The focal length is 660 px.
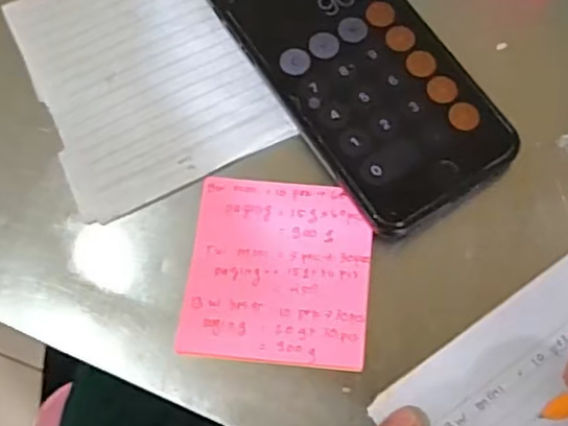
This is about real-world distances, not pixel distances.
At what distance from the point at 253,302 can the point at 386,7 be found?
15.3 centimetres

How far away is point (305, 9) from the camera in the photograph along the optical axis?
311mm

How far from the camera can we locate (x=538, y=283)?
0.274 meters

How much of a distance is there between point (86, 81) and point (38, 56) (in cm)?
2.7

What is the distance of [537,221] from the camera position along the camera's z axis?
28.2cm

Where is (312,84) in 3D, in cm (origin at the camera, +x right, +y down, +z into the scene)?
(1.3, -5.9, 29.8)

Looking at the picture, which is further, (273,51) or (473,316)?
(273,51)

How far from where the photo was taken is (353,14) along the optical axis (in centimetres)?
31.0

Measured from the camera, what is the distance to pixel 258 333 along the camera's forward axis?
27.1cm

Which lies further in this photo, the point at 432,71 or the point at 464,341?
the point at 432,71

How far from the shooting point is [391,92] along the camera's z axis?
0.971ft

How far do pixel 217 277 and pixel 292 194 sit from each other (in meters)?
0.048

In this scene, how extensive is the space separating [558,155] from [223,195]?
15.2 centimetres

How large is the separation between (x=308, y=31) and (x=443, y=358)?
0.159 m

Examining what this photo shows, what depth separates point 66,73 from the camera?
316 millimetres

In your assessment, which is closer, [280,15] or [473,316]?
[473,316]

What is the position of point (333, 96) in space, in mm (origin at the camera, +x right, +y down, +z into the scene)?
(23, -53, 296)

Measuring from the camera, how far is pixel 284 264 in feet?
0.926

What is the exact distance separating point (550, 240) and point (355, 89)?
109 mm

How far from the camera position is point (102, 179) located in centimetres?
30.3

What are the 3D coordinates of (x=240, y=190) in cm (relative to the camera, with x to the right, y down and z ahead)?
(-1.9, -1.0, 29.3)
